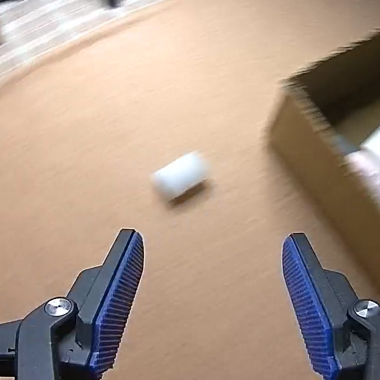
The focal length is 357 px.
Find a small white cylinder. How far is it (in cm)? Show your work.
Location: (181, 175)
Opposite edges: (157, 190), (204, 161)
Size in pixels = √((204 - 157)² + (190 - 161)²) = 55 px
Real size ≈ 3.6 cm
Distance = focal length × real size / size in pixels = 357 × 3.6 / 55 = 23.4 cm
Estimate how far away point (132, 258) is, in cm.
10.2
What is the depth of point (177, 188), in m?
0.224
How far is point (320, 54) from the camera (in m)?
0.310
